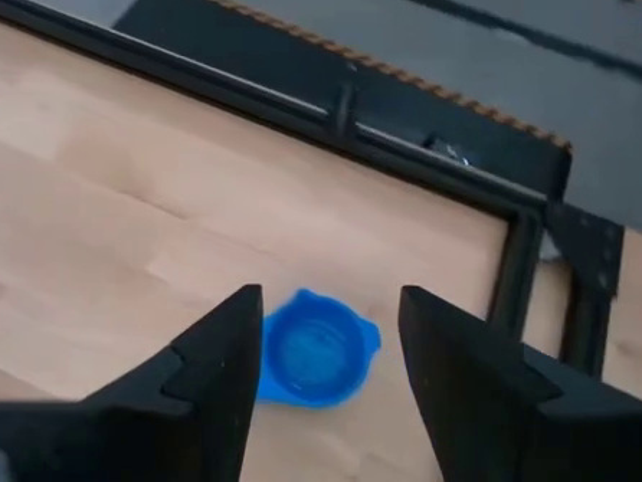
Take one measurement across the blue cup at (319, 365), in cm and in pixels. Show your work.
Physical size ≈ 6.7 cm
Edge pixels: (316, 408), (325, 296)
Apparent size = √((325 - 316)² + (408 - 296)²) = 112 px
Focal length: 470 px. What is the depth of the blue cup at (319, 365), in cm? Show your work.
Distance from the camera = focal length · physical size / apparent size = 470 · 6.7 / 112 = 28.1 cm
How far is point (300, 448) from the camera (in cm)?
29.3
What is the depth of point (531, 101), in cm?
154.8
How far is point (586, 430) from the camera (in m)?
0.05
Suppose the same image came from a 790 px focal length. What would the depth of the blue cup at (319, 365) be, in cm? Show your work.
Distance from the camera = focal length · physical size / apparent size = 790 · 6.7 / 112 = 47.3 cm
